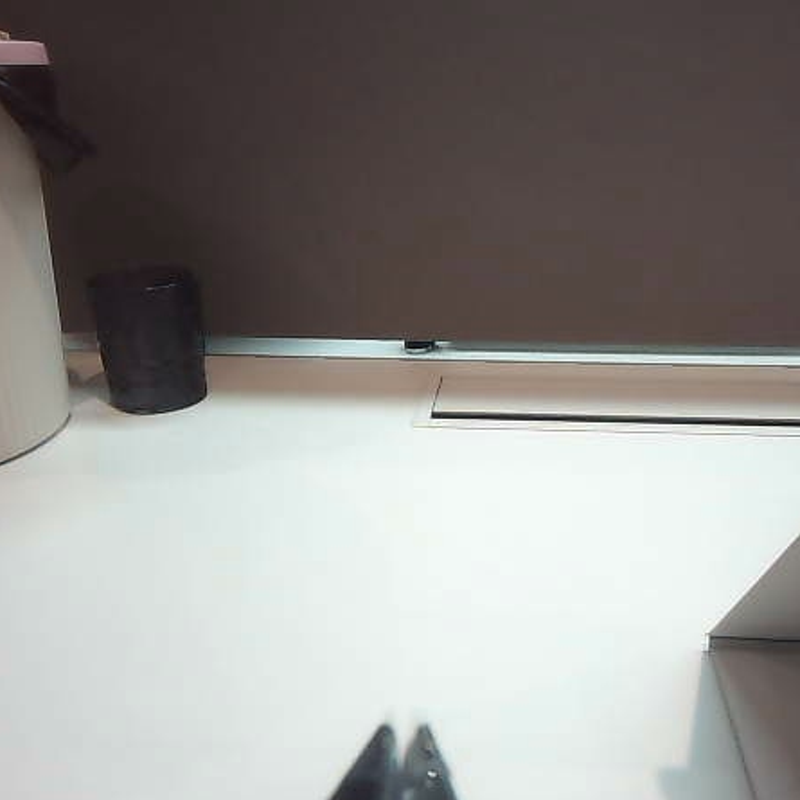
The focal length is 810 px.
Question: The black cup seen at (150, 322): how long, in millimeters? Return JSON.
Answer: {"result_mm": 114}

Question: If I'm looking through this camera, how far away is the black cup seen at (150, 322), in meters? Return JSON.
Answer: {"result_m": 0.618}

